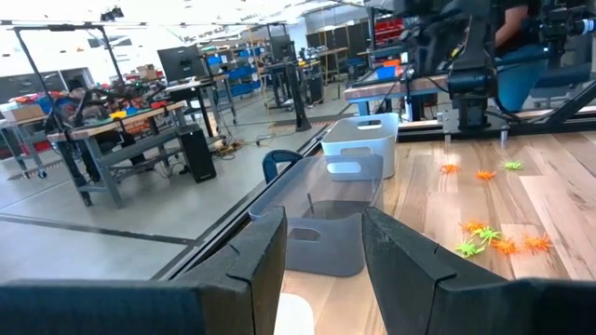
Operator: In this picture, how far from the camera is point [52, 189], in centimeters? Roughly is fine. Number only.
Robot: 406
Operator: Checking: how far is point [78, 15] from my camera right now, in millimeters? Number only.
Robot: 3904
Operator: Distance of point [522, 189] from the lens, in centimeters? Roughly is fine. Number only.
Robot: 44
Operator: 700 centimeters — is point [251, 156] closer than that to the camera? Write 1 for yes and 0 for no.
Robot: 1
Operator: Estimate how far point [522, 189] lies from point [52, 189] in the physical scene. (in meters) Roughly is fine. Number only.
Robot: 5.18
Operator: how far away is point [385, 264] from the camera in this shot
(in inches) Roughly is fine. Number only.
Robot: 3
